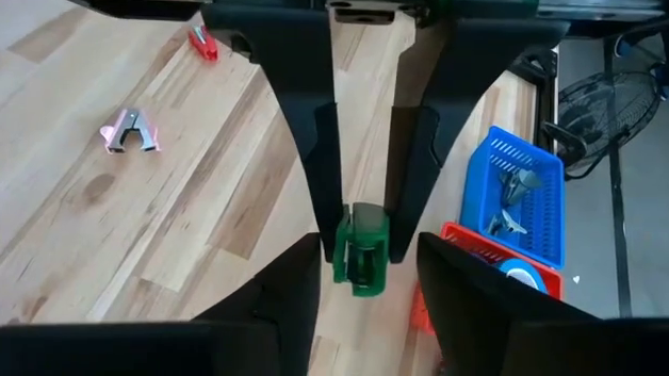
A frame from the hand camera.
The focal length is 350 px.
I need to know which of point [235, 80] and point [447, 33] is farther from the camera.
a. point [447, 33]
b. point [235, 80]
b

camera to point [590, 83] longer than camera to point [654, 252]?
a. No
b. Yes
a

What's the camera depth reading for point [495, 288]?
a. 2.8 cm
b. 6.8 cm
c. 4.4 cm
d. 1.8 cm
b

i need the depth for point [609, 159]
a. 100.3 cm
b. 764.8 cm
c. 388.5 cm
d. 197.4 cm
d

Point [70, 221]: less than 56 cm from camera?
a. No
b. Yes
b

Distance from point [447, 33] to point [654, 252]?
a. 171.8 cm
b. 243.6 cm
b

